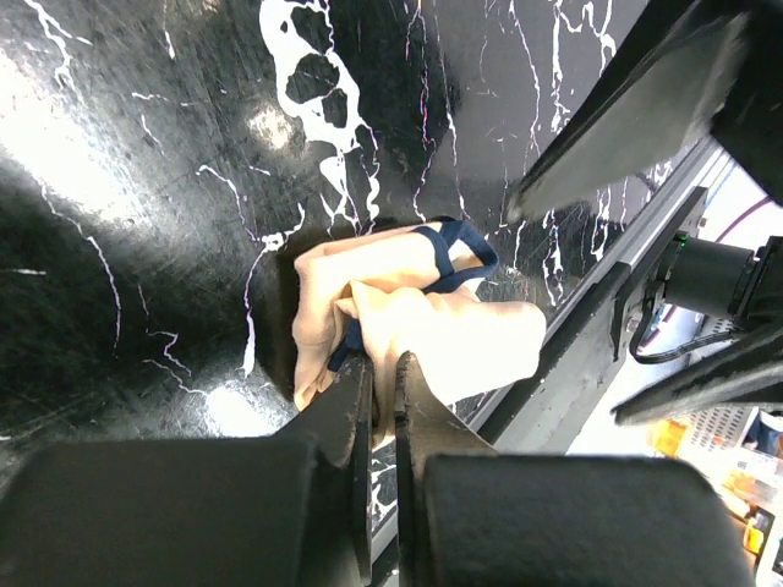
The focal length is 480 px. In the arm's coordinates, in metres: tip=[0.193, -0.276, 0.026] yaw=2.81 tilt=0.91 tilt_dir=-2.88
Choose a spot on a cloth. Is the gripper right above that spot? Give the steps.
Cloth: pixel (387, 294)
Going straight down, the gripper lands at: (345, 338)
Error right in the picture ≈ -0.002 m
Error up in the picture ≈ 0.024 m
Picture right, in the arm's axes = (cos(yaw), sin(yaw)) = (cos(2.81), sin(2.81)) = (-0.946, 0.326)
Picture up, in the arm's axes = (-sin(yaw), cos(yaw)) = (-0.326, -0.946)
Move = error right * picture right + error up * picture up = -0.002 * (-0.946, 0.326) + 0.024 * (-0.326, -0.946) = (-0.006, -0.023) m
Goal = tip + move = (0.193, -0.276) + (-0.006, -0.023) = (0.187, -0.299) m
Distance to move = sqrt((-0.006)^2 + (-0.023)^2) = 0.024 m
Lined up (within 0.02 m)? 0.024 >= 0.02, so no
